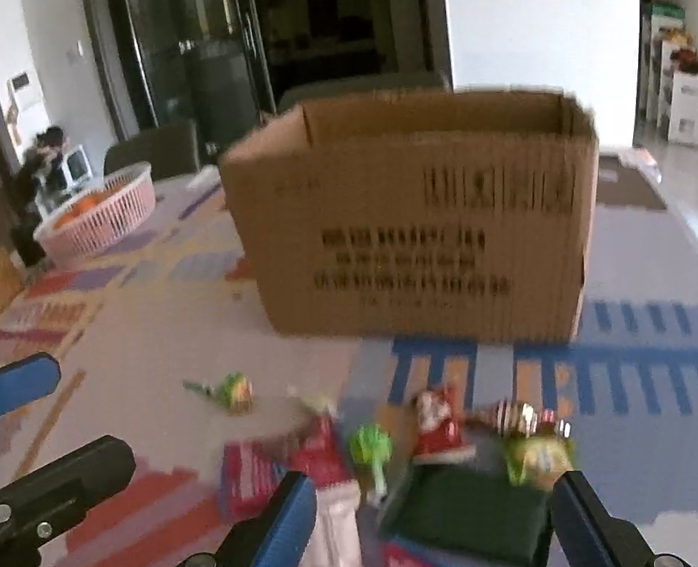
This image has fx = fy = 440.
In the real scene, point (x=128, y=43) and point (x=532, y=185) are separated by 2.157 meters, point to point.
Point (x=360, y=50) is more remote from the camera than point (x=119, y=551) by 2.760 meters.
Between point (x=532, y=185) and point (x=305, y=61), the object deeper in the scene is point (x=305, y=61).
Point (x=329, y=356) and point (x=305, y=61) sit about 3.344 meters from each other.
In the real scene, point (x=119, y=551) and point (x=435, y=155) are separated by 0.307 meters, point to point.
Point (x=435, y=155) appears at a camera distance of 0.225 meters.
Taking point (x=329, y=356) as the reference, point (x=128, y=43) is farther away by 1.332 meters.
